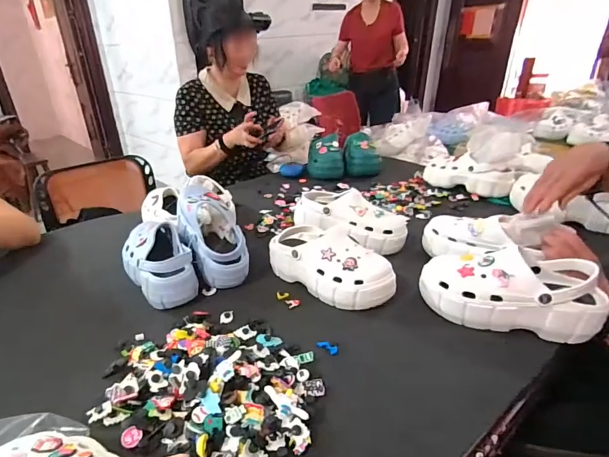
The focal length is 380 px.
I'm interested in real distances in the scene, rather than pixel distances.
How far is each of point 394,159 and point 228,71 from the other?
76.2cm

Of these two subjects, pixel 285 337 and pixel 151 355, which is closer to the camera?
pixel 151 355

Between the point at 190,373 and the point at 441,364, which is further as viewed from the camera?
the point at 441,364

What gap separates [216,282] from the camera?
2.318 feet

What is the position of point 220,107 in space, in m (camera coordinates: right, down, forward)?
(-0.342, -0.485, 1.542)

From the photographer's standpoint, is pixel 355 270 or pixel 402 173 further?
pixel 402 173

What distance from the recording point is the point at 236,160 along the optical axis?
1.65m

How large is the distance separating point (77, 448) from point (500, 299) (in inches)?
23.60

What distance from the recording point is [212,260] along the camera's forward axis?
2.287ft

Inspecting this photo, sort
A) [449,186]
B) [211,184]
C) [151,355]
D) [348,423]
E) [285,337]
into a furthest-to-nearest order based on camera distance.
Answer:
[449,186] > [211,184] > [285,337] > [348,423] > [151,355]

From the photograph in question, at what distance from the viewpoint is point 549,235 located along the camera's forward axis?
705 millimetres

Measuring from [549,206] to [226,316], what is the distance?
1.939 feet

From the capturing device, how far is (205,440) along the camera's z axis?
16.04 inches

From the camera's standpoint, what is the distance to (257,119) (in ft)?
5.50

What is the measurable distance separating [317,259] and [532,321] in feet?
1.13

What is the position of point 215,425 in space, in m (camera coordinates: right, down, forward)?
(-0.107, 0.234, 0.428)

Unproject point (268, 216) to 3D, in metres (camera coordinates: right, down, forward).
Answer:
(-0.100, -0.029, 1.021)

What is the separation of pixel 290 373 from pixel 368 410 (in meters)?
0.17

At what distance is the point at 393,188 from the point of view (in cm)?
122.3

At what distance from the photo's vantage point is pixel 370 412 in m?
0.60

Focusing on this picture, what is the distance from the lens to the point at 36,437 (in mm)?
357

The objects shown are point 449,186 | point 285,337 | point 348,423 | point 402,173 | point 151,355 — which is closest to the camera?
point 151,355

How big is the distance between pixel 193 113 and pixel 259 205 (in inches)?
20.59
